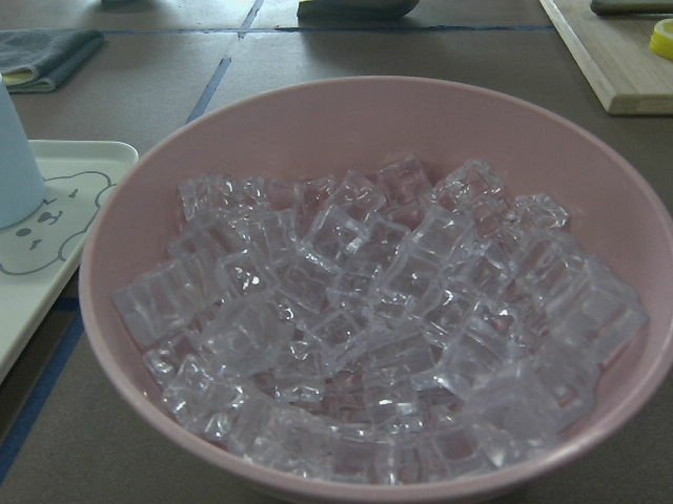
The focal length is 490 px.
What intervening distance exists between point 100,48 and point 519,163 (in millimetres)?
501

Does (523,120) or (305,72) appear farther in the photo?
(305,72)

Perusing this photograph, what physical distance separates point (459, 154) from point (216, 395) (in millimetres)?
166

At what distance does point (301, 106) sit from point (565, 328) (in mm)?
160

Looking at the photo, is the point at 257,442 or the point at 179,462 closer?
the point at 257,442

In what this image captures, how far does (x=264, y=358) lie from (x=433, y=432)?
0.065 metres

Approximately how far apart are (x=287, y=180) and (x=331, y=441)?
149 millimetres

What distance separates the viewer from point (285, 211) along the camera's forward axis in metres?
0.226

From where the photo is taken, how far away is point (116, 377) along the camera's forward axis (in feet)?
0.422

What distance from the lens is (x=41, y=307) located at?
0.264 metres

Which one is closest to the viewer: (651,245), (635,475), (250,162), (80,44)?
(651,245)

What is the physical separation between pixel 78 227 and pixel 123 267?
177 mm

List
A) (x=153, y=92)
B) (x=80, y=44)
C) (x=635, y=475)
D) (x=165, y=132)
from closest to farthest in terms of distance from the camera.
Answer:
(x=635, y=475) < (x=165, y=132) < (x=153, y=92) < (x=80, y=44)

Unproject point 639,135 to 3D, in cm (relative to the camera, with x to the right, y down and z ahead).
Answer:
(22.9, -9.0, 36.9)

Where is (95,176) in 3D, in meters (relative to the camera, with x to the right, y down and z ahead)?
(-0.182, -0.059, 0.367)

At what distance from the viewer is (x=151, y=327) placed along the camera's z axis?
172 mm

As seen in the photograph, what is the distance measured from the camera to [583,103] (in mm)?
406

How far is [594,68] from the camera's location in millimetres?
418

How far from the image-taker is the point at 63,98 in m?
0.461

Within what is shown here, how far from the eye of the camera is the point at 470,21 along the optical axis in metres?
0.538

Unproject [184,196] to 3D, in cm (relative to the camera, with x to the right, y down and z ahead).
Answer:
(-6.8, -2.6, 22.0)

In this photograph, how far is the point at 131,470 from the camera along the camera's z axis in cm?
21.1

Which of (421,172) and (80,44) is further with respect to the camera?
(80,44)
